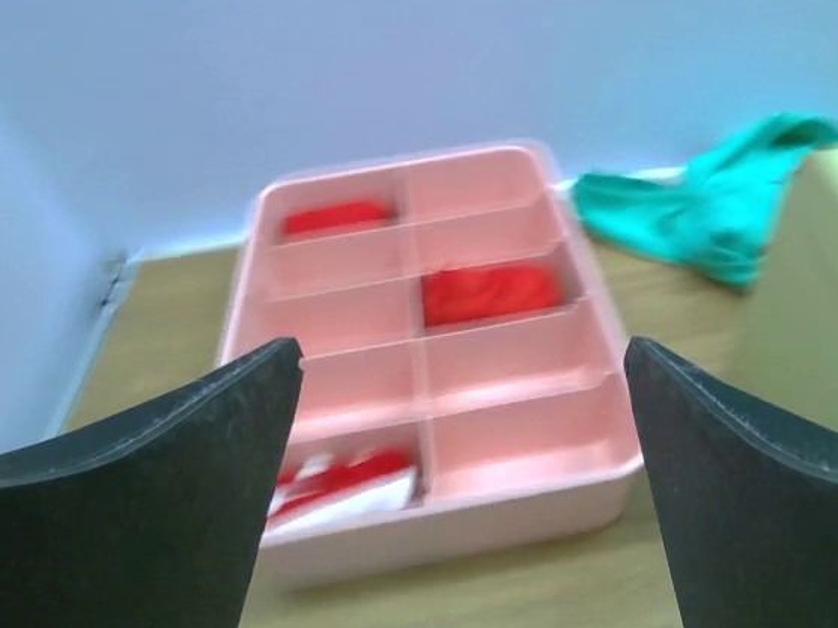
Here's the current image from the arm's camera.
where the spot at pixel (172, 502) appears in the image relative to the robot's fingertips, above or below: below
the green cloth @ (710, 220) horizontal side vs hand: right
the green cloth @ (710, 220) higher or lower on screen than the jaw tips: higher
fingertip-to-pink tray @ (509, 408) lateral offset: 0.8 in to the right
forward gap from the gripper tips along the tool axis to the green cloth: 9.6 in
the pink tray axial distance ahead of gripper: 3.2 in
